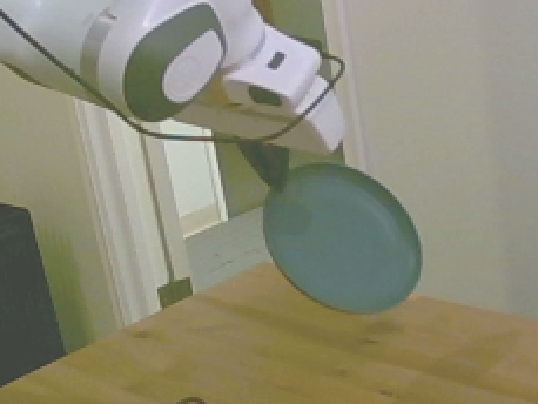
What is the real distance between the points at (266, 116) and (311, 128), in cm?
5.5
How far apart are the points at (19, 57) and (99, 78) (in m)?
0.09
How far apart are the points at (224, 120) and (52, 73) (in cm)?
20.2
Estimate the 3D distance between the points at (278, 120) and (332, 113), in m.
0.05
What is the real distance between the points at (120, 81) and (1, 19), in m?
0.11
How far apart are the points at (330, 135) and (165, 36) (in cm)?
21.0
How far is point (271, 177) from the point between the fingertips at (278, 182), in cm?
2.6
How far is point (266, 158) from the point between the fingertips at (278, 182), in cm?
5.8
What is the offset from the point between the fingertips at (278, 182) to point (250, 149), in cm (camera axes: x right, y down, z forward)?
-2.2, -3.6, -5.3
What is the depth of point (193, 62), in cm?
75.1
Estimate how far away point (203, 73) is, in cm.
76.5
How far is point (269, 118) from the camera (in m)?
0.89
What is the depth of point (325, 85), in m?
0.87
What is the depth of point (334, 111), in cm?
88.5
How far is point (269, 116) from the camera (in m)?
0.89
